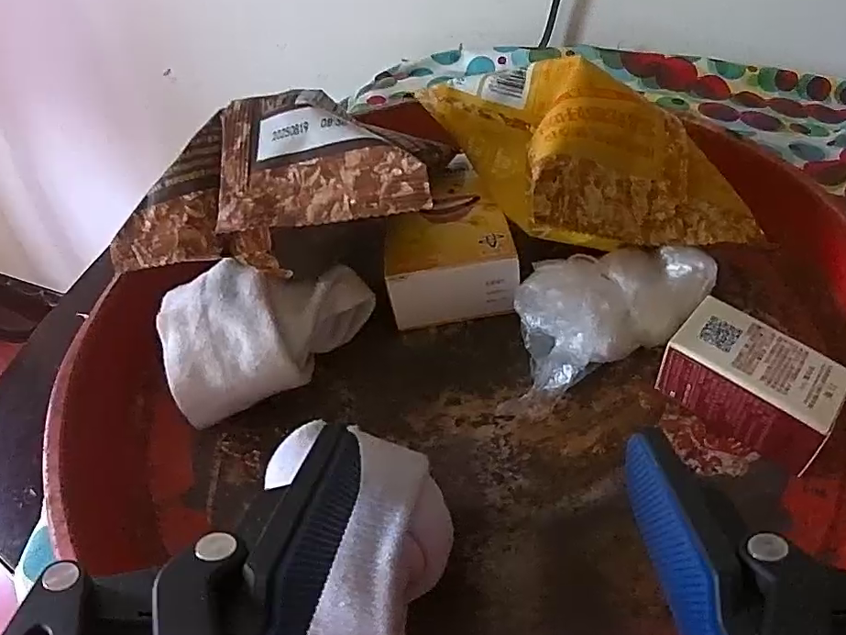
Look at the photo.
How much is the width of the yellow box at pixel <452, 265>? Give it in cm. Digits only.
5
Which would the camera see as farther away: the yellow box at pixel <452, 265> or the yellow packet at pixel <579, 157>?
yellow box
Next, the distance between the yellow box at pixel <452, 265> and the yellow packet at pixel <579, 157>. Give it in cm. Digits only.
7
